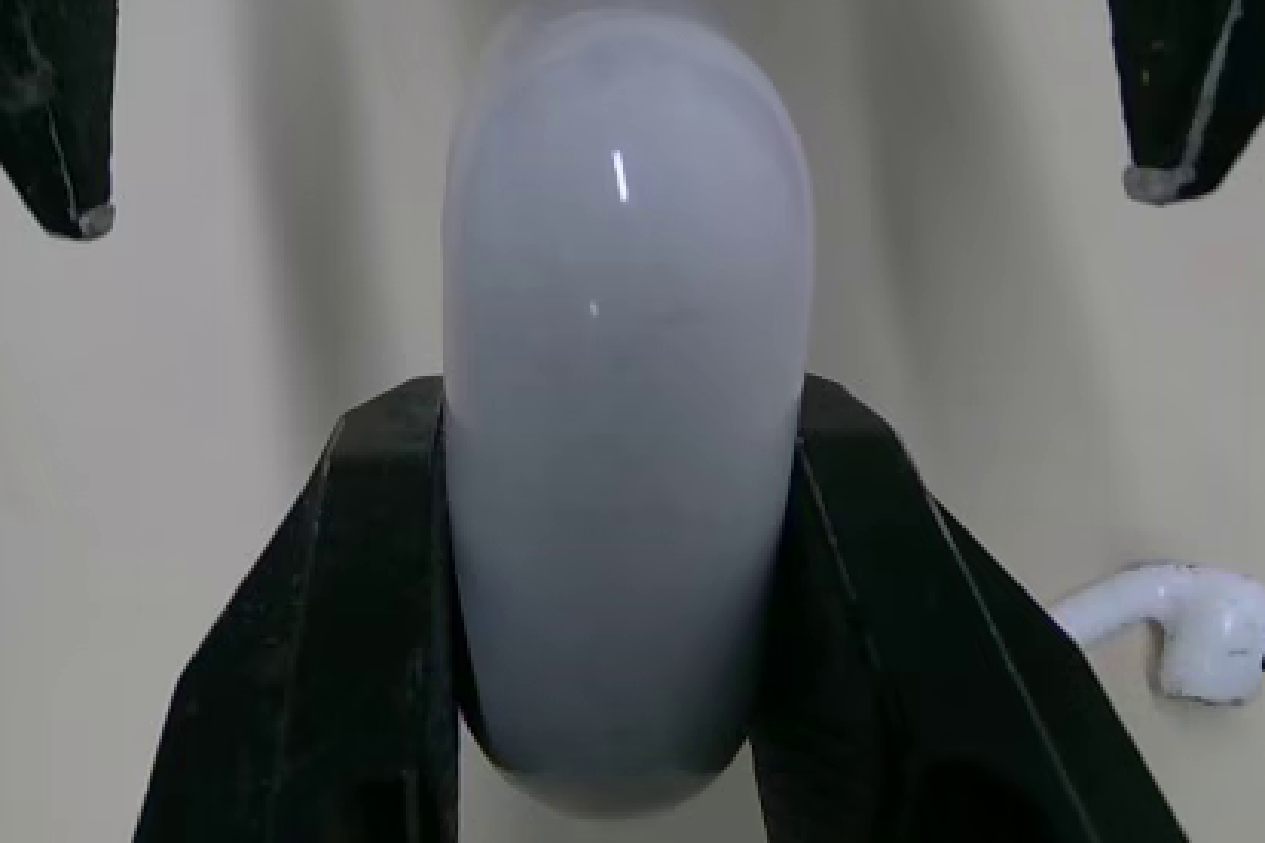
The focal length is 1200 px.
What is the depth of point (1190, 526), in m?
0.161
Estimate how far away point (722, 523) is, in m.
0.067
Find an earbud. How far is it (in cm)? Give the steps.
Position in the image: (1174, 624)
Edges: (1155, 683), (1177, 562)
Apparent size = √((1177 − 1155)² + (683 − 562)²) = 123 px
True size ≈ 1.6 cm
Distance = focal length × true size ÷ apparent size = 1200 × 1.6 ÷ 123 = 15.6 cm
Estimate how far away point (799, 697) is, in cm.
6.9
